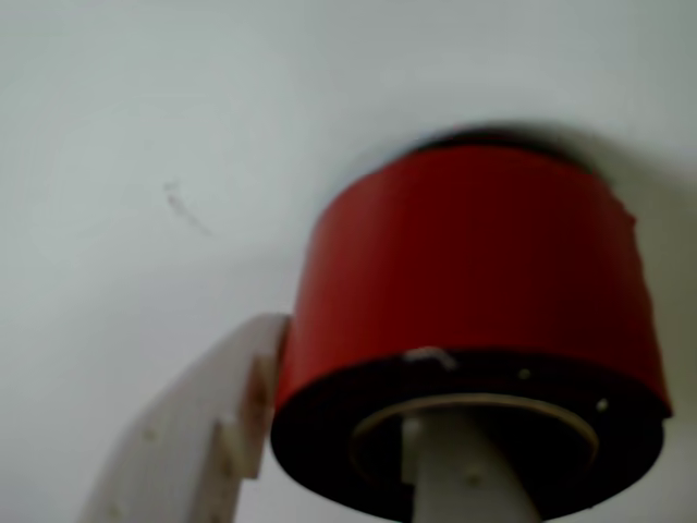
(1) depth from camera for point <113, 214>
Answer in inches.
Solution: Somewhere near 5.2 inches.
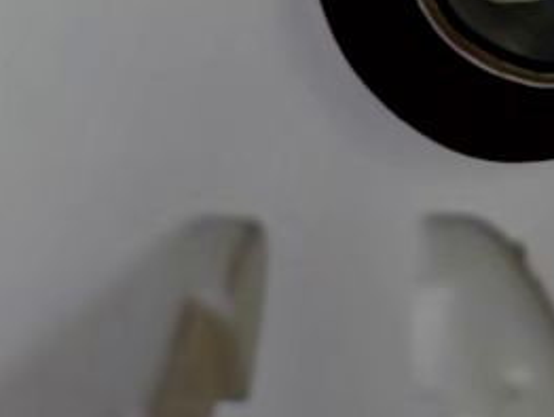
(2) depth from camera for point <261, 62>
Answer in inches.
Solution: Somewhere near 6.8 inches.
